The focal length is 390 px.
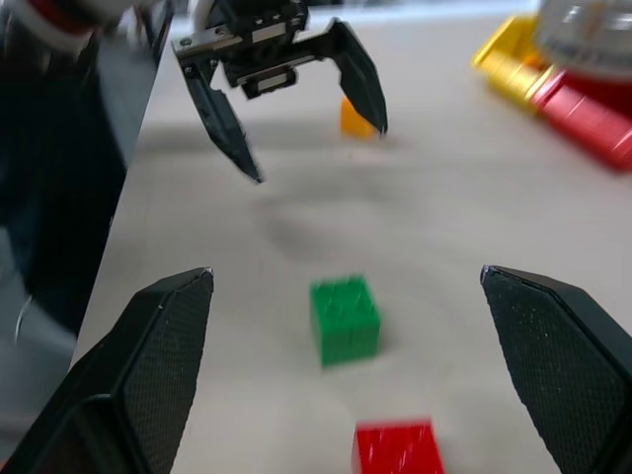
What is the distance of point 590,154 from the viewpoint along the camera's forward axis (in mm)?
361

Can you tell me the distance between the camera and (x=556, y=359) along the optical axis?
0.07 meters

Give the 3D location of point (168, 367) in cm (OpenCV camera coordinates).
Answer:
(-2.6, 2.4, 7.1)

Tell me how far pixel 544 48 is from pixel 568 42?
0.03 m

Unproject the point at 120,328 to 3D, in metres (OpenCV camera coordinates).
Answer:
(-0.033, 0.016, 0.068)

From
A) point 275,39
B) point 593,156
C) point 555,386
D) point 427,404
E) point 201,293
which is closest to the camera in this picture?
point 555,386

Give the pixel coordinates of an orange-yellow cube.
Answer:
(356, 118)

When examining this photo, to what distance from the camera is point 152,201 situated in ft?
1.04

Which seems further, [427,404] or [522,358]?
[427,404]

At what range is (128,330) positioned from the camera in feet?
0.22

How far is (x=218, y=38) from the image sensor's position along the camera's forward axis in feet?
0.78

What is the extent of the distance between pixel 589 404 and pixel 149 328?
0.245 feet

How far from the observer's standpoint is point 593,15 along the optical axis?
33.6cm

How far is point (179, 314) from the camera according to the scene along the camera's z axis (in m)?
0.08

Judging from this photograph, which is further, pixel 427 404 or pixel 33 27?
pixel 33 27

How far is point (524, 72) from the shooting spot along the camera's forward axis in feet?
1.37

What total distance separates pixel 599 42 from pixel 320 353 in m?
0.37

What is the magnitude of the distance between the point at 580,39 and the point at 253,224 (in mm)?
340
